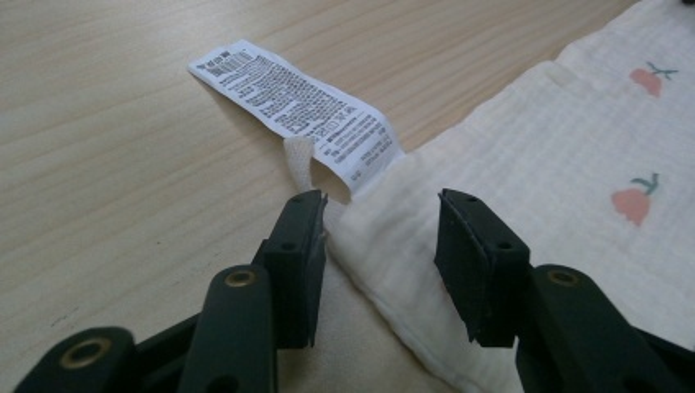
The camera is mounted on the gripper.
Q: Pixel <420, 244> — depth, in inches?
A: about 4.0 in
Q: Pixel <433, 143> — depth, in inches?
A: about 5.6 in
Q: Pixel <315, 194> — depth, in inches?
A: about 3.7 in
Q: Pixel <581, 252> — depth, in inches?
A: about 5.0 in
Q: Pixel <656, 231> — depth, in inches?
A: about 5.4 in
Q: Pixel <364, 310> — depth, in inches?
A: about 4.2 in
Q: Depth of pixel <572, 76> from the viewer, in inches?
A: about 6.9 in
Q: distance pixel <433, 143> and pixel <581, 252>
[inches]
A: about 2.6 in
